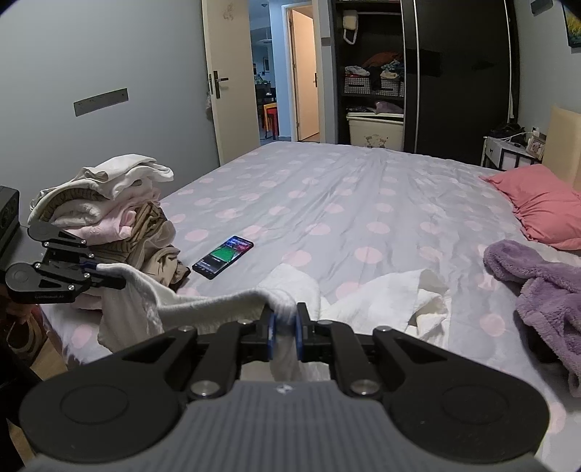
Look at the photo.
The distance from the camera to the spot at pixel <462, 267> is 0.611 m.
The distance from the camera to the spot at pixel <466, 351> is 0.407 m.
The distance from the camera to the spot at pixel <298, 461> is 0.035 m.
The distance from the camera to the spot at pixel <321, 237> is 0.763 m.
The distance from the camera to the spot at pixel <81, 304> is 0.507 m.
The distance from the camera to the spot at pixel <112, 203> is 0.432 m.
